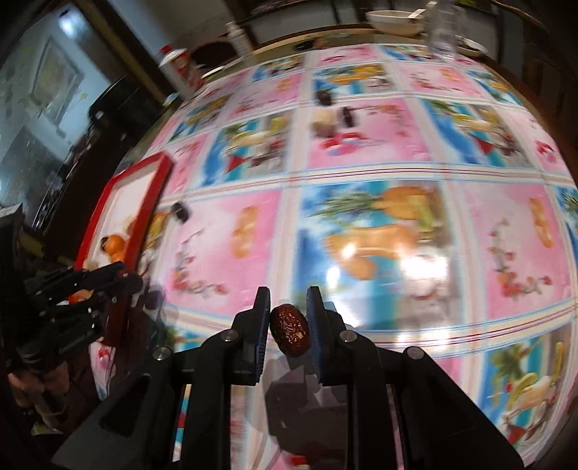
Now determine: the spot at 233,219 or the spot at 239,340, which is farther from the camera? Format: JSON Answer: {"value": "spot at 233,219"}
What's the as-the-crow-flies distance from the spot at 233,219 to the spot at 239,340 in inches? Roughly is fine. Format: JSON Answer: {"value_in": 6}
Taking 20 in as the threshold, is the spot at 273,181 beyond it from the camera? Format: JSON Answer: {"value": false}
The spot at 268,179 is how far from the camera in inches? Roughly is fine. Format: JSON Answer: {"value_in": 9}
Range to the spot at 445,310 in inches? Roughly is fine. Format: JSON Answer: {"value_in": 5}
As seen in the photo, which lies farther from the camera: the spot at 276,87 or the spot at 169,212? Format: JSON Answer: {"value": "spot at 276,87"}
